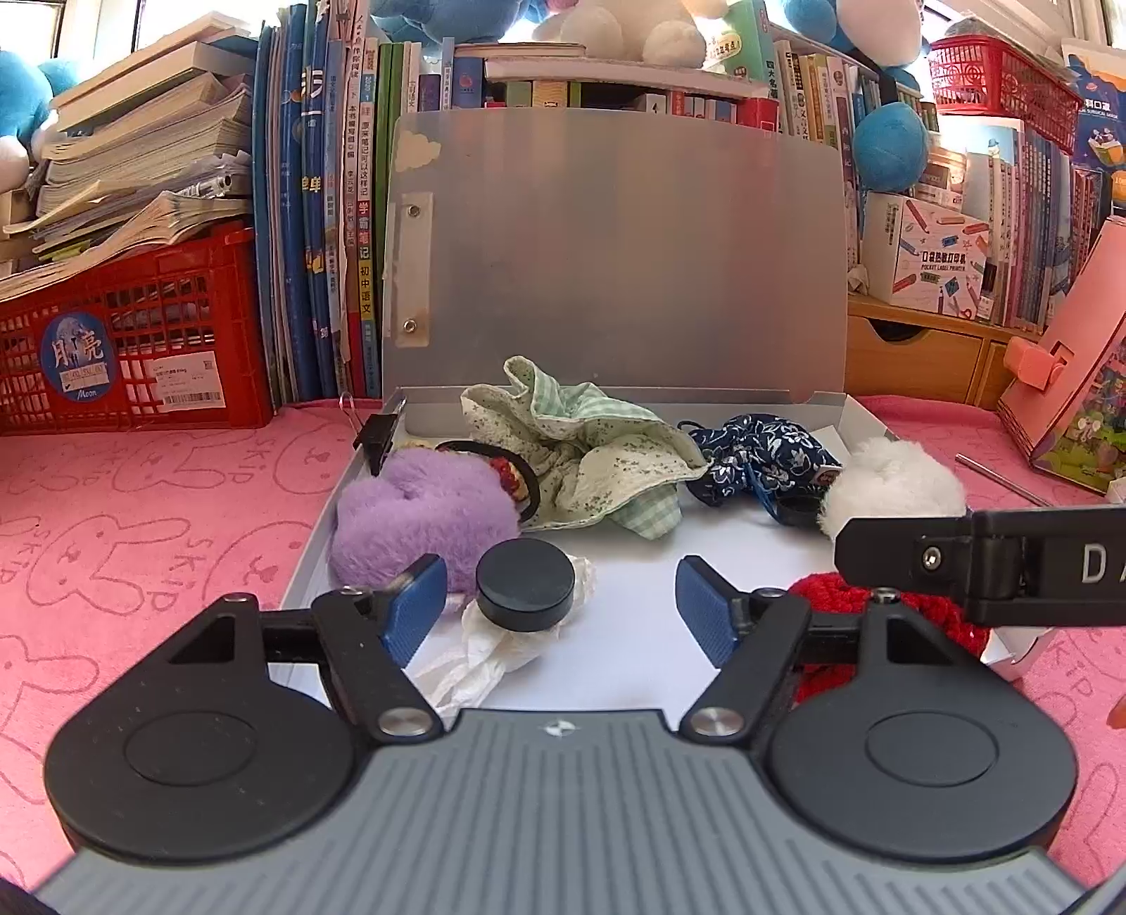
In the image, is the white tissue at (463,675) down or up with respect to the green checked cloth at (604,455)?
(A) down
(B) up
A
Would the gripper, opening to 0.06m, be wide enough for the black round disc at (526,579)?
(A) Yes
(B) No
A
From the camera's viewpoint, does the white tissue sit closer or farther than the green checked cloth at (604,455)?
(A) closer
(B) farther
A
